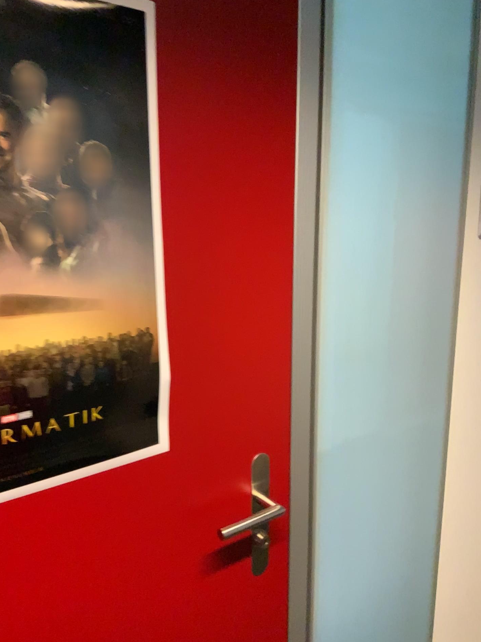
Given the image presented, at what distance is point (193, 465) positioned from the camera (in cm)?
87

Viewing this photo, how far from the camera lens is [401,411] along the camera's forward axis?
4.03 feet

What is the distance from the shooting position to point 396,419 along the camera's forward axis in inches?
48.0

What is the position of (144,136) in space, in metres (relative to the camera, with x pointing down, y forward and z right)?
(-0.24, 0.72, -0.13)

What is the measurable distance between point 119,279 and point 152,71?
0.28 m

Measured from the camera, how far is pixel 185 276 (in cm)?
80

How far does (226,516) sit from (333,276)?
466 millimetres

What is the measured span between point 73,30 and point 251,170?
12.5 inches

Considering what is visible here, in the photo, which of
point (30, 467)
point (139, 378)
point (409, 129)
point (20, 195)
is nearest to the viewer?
point (20, 195)

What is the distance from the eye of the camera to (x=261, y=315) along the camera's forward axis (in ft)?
2.99

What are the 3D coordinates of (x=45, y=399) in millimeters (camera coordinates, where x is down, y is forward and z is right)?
(98, 686, -246)

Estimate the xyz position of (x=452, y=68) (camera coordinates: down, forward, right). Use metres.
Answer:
(-0.55, 1.17, 0.46)

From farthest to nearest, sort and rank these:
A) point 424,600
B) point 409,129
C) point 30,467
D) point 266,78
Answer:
1. point 424,600
2. point 409,129
3. point 266,78
4. point 30,467

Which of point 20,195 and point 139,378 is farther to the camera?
point 139,378

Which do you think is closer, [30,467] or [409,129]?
[30,467]

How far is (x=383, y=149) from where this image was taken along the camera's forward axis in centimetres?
105

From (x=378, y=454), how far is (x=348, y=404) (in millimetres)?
180

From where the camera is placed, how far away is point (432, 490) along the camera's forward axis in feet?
4.46

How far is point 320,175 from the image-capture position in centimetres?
94

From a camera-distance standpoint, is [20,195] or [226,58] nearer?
[20,195]

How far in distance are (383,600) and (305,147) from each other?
106cm

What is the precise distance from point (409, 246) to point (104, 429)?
29.3 inches

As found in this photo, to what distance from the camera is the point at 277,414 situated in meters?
0.97
